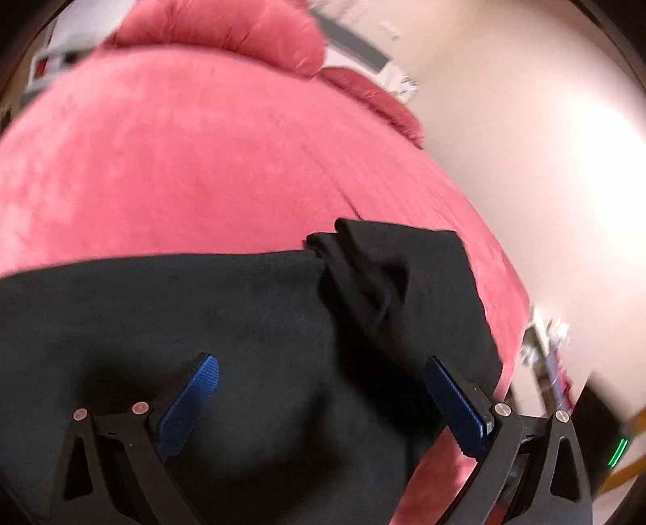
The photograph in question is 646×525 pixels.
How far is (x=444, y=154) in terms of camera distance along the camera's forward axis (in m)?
1.819

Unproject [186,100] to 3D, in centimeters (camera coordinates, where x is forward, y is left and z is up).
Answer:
(26.8, 20.6, 27.7)

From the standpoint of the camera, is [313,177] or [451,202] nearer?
[313,177]

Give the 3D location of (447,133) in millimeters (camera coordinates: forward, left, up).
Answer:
(1765, -1147, 1336)

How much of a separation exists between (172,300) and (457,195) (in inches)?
43.59

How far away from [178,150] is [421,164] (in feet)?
2.873

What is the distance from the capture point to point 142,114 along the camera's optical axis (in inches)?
8.13

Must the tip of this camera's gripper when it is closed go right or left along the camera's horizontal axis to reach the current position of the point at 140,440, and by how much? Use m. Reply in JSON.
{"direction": "left", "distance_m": 0.050}

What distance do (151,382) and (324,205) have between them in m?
0.254

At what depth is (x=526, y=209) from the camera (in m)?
1.373

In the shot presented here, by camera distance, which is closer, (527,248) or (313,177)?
(313,177)

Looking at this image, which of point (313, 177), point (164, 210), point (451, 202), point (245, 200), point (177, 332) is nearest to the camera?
point (177, 332)

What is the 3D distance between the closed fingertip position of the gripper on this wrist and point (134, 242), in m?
0.147

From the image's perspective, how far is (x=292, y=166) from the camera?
0.302m

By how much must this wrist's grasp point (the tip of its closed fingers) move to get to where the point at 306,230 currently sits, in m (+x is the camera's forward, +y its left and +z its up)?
(0.117, 0.014, 0.085)

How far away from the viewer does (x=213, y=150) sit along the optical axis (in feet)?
0.781

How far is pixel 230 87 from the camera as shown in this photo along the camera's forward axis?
36.2 cm

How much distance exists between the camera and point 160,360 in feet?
0.391

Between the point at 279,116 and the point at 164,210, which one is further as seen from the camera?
the point at 279,116

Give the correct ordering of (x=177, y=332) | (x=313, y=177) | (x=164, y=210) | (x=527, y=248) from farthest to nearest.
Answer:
(x=527, y=248) → (x=313, y=177) → (x=164, y=210) → (x=177, y=332)

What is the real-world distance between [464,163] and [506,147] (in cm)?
43.8

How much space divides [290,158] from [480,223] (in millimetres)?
963

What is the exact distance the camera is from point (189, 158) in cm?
21.2

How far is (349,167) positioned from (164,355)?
15.46 inches

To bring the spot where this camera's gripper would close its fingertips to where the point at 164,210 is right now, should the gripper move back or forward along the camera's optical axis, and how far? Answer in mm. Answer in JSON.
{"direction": "forward", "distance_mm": 39}

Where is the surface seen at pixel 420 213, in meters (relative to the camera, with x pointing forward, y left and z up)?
(0.468, -0.203, 0.135)

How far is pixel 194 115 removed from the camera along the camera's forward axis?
0.256m
